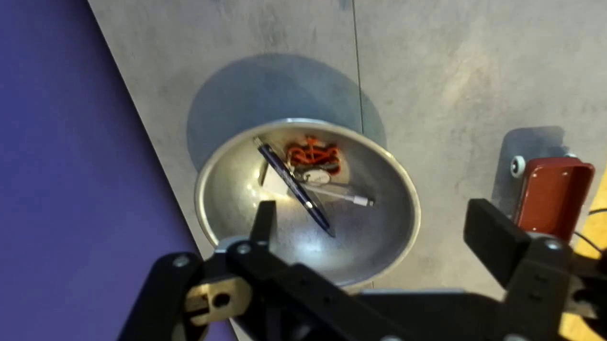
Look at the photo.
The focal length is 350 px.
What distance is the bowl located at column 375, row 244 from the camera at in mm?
approx. 353 mm

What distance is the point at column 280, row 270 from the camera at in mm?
approx. 96 mm

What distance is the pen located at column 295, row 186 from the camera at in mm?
approx. 346 mm

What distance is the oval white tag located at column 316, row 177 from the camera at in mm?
approx. 360 mm

